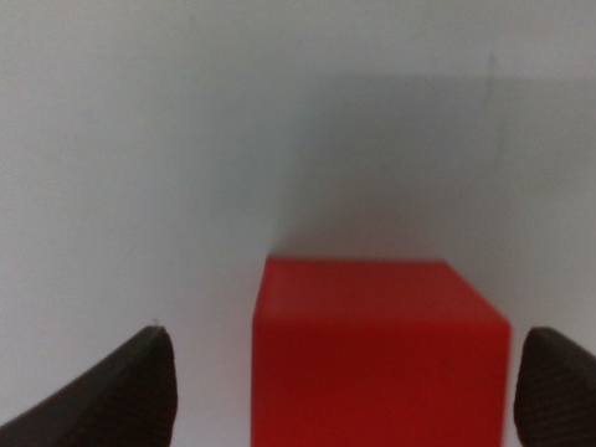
The depth of the point at <560, 167> is 14.6 cm.
Relative to the camera, the red cube at <378, 348> sits at a depth of 10.5 cm.
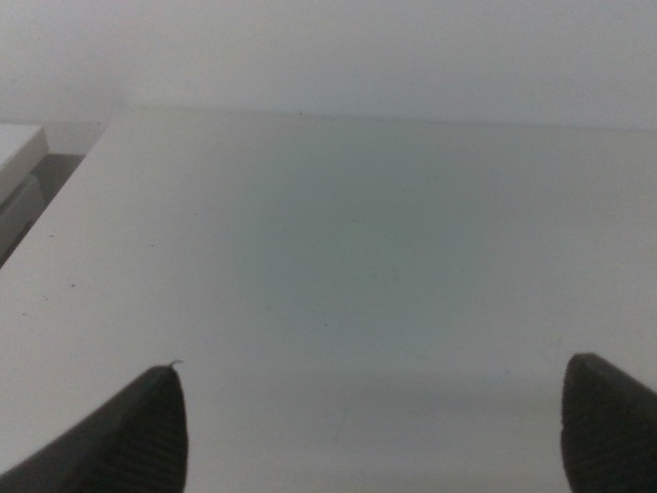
The depth of the point at <393, 275> is 39.9 cm.
Relative to the camera, the point at <238, 410> sits at a depth of 30.9 cm.
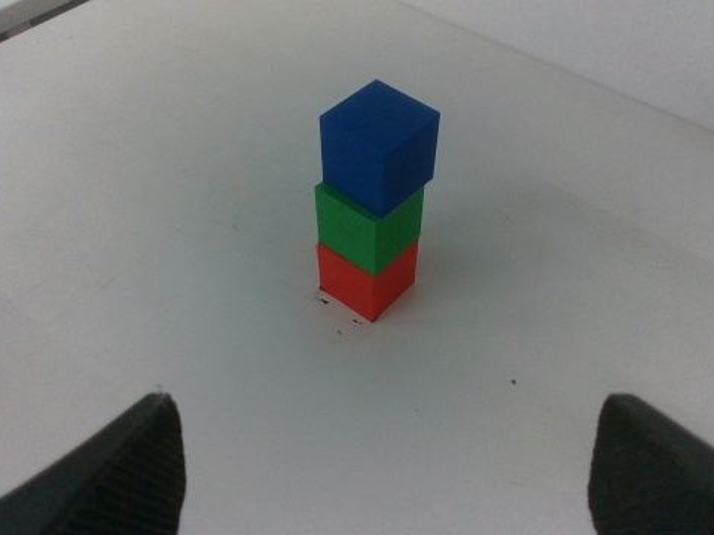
The depth of the point at <441, 454> is 40.8 cm.
Relative to the camera, the tower at <374, 195> sits at a depth of 38.5 cm.
